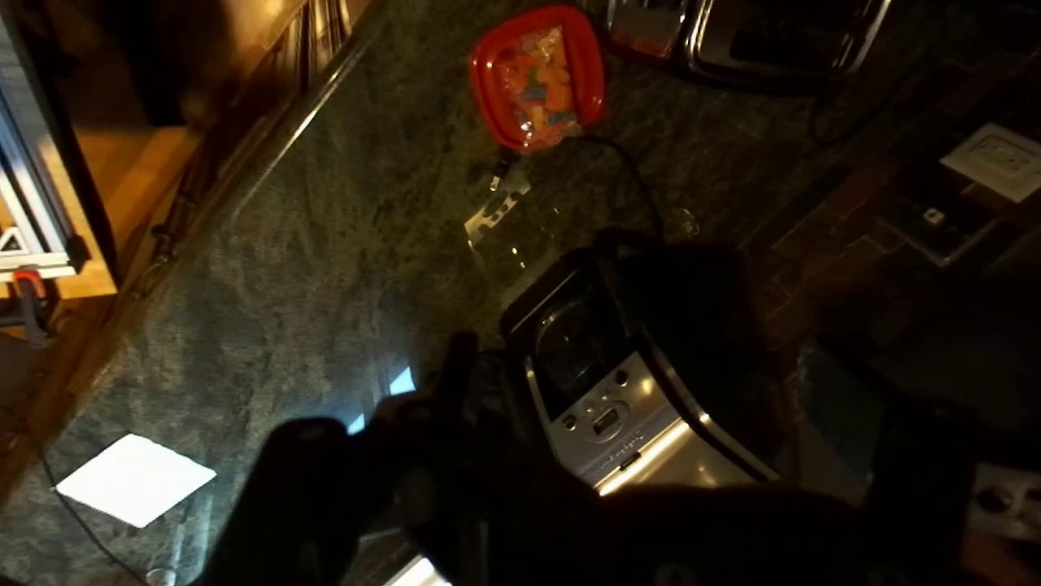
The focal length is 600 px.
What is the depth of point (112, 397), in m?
0.84
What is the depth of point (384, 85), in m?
0.70
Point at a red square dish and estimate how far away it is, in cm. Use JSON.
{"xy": [485, 90], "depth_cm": 72.3}
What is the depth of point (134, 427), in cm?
87.9
